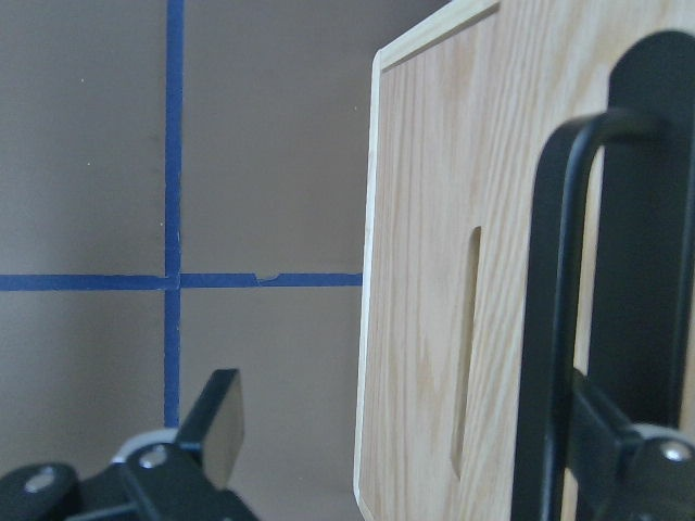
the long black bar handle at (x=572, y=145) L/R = right
